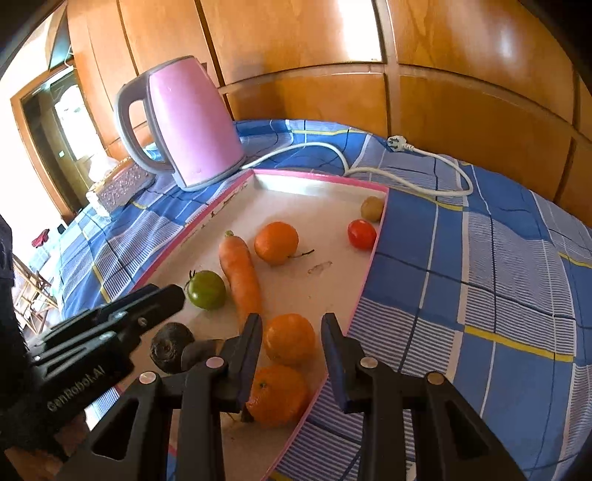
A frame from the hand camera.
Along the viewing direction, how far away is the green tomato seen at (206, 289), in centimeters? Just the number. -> 17.4
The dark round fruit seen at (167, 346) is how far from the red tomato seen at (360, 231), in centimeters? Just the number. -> 18.9
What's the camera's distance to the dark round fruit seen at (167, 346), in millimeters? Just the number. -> 145
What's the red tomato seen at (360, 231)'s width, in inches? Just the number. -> 1.0
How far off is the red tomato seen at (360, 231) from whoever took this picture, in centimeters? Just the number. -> 19.9
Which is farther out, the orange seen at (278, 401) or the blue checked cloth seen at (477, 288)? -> blue checked cloth
